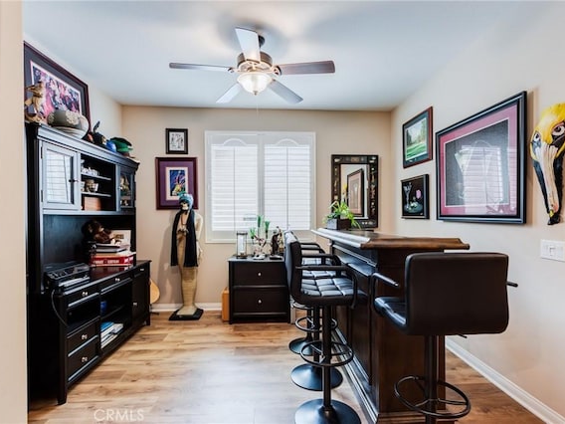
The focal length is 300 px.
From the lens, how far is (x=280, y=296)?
11.4ft

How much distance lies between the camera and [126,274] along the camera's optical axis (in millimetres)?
2967

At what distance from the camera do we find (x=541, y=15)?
72.6 inches

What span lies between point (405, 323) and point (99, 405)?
6.92ft

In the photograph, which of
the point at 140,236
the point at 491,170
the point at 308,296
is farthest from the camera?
the point at 140,236

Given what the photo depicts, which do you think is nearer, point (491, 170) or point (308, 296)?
point (308, 296)

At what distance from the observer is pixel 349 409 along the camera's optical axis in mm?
1893

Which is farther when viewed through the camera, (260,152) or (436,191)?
(260,152)

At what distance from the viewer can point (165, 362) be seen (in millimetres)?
2590

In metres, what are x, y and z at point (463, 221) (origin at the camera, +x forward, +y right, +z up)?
(2.59, 1.60, -0.08)

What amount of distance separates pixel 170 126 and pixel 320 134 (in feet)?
6.56

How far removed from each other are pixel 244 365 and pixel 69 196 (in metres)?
1.98

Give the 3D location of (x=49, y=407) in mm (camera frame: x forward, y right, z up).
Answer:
(2038, -1583, -1327)

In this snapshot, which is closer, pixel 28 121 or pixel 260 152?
pixel 28 121

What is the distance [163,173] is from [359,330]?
3.06 meters

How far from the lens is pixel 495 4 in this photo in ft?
6.52

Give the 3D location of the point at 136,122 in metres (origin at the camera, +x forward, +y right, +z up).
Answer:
(3.86, -1.88, 1.15)

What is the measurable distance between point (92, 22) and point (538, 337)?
3.76 meters

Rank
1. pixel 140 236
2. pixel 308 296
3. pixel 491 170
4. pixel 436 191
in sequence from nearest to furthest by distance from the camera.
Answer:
pixel 308 296 → pixel 491 170 → pixel 436 191 → pixel 140 236

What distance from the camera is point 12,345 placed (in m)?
1.09

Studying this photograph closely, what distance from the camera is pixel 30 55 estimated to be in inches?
95.8

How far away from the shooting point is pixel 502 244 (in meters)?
2.17

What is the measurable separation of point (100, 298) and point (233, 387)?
134 centimetres
